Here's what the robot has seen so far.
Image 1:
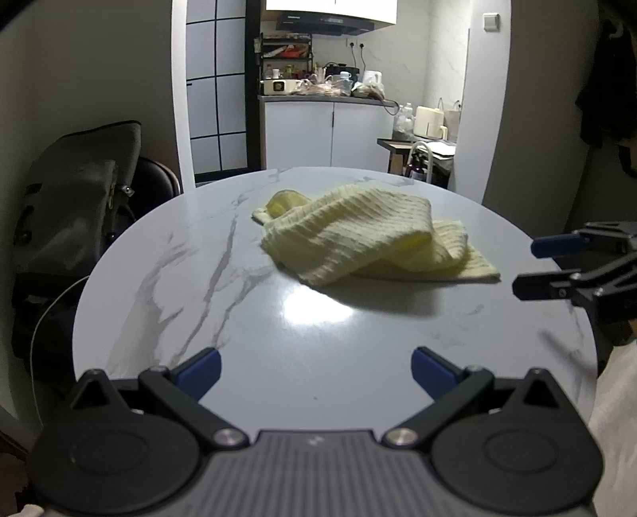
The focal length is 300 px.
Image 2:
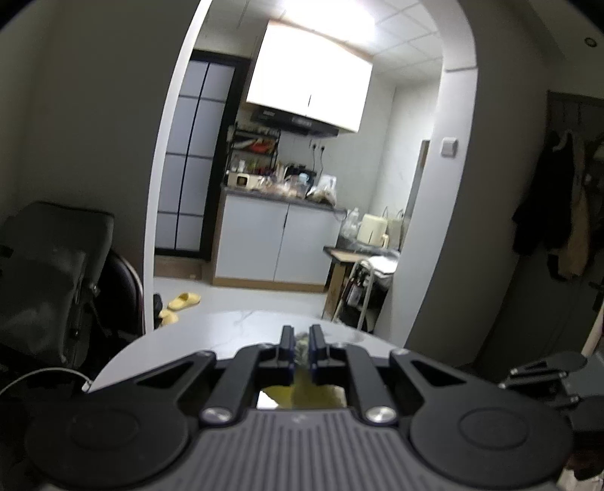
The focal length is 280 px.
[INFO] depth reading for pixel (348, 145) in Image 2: 99.9 inches
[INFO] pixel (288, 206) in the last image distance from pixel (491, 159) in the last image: 57.3 inches
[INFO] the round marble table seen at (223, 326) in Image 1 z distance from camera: 8.0 inches
